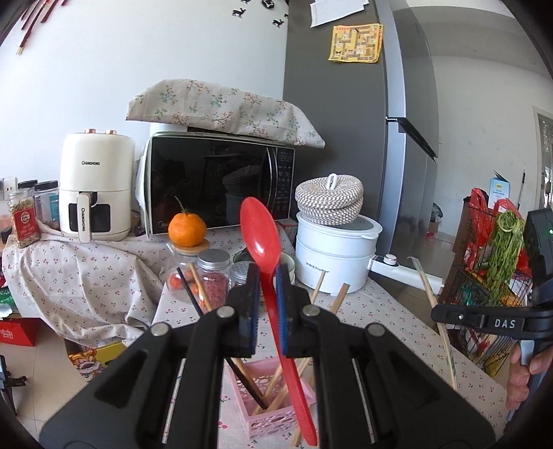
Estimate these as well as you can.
Input: I'd like the distance from the camera to pixel x=192, y=121.
Output: 434mm.
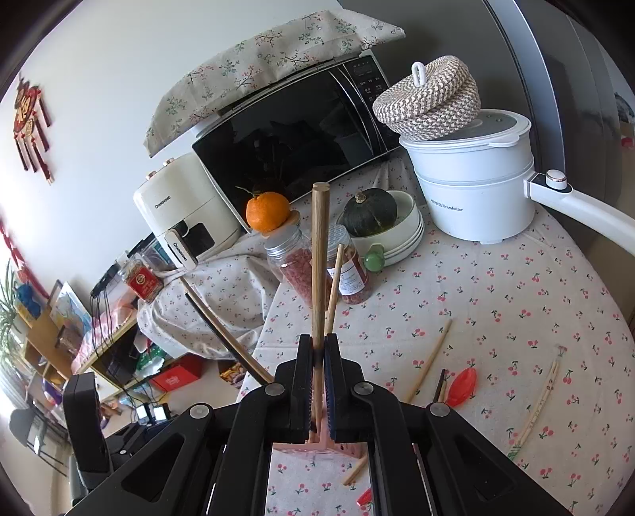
Input: I'd like the distance from the camera to pixel x=474, y=342.
Output: 246mm.
